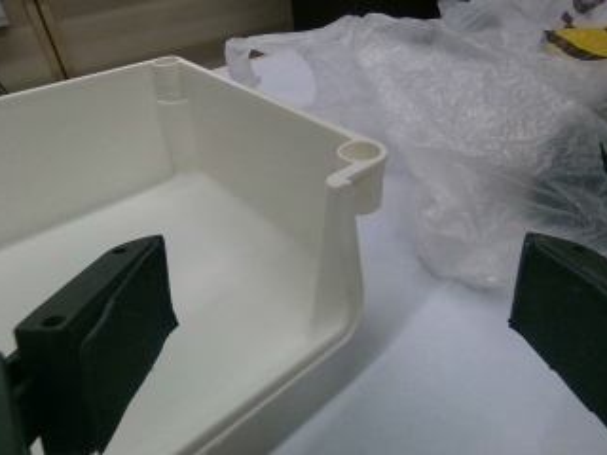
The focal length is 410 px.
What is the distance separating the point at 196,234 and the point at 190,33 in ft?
5.130

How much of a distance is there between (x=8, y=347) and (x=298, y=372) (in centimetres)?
14.4

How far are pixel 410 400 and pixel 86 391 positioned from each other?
0.135 metres

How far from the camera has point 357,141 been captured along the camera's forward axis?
163 mm

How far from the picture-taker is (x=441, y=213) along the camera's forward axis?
0.214 meters

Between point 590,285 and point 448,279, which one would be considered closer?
point 590,285

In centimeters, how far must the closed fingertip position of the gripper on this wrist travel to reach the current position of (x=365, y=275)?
11.0

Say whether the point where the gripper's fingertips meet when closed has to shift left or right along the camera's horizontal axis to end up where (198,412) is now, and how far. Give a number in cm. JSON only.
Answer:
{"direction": "left", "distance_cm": 5.2}

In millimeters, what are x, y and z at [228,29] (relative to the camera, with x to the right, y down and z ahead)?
(-303, -801, 1655)

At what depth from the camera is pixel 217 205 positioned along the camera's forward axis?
269 millimetres

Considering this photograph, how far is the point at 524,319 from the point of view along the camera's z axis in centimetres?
9.1

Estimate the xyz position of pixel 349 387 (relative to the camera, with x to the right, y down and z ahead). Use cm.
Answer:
(1.9, 6.7, 17.1)

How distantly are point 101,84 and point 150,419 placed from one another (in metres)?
0.196

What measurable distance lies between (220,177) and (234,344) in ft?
0.403

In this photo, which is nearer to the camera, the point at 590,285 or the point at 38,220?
the point at 590,285

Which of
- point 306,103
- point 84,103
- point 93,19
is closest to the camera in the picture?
point 84,103

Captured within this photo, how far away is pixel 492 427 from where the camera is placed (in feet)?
0.514

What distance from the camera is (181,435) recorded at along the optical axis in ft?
0.523

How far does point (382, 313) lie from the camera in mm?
200

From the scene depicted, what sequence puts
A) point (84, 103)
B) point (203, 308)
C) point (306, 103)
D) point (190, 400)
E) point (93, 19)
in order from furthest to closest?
point (93, 19), point (306, 103), point (84, 103), point (203, 308), point (190, 400)

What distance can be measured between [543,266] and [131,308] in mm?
82

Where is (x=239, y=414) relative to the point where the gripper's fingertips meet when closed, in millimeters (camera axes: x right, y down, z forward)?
(-30, 55, 23)

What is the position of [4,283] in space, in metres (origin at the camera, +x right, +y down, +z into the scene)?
(-0.166, 0.031, 0.227)

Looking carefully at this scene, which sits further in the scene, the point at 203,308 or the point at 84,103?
the point at 84,103

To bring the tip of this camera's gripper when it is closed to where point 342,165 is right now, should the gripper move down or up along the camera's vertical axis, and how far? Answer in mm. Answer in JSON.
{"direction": "up", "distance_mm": 31}

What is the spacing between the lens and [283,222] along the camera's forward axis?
231 mm

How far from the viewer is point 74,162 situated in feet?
0.841
